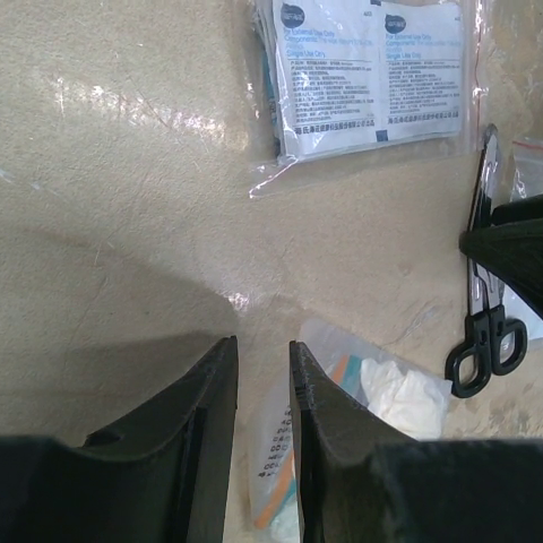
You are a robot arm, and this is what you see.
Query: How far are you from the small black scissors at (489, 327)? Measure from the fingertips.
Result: approx. 0.155 meters
